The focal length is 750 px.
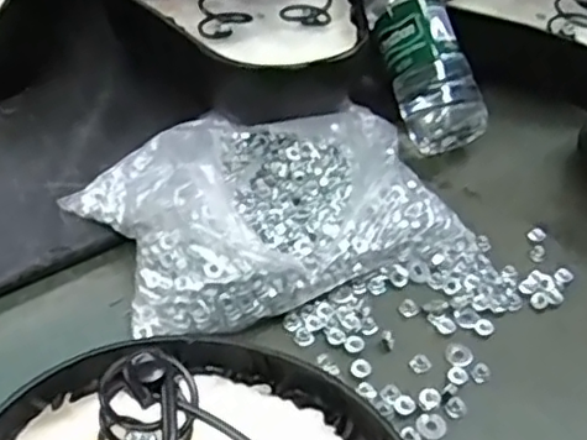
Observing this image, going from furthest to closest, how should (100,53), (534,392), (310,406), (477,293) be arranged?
(100,53) → (477,293) → (534,392) → (310,406)

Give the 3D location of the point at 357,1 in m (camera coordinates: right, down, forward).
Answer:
(0.054, -0.182, 0.624)

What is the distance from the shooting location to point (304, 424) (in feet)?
1.269

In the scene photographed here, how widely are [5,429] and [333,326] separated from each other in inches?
8.55

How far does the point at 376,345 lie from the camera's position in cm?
48.3

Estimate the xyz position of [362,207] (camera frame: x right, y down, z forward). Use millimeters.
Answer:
(49, -9, 535)

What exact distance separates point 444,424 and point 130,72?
1.328ft

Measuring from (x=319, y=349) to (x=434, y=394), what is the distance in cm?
7.8

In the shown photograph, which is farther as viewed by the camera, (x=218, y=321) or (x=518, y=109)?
(x=518, y=109)

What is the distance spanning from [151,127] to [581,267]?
0.347m

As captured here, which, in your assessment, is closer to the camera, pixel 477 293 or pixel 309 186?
pixel 477 293

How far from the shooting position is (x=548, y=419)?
45.0 centimetres

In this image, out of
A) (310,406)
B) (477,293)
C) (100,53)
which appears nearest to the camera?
(310,406)

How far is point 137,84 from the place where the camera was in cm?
65.1

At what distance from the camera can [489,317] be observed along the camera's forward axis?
0.503 metres

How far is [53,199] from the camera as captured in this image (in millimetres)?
551

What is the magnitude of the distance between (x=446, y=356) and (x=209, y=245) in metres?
0.168

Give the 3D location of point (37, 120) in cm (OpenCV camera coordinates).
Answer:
(-21.0, -8.2, 62.0)

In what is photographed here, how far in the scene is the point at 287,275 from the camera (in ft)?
1.577

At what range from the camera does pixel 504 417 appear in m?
0.452

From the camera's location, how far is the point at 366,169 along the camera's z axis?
1.821 ft

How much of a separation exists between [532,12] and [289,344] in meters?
0.418

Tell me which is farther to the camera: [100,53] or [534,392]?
[100,53]
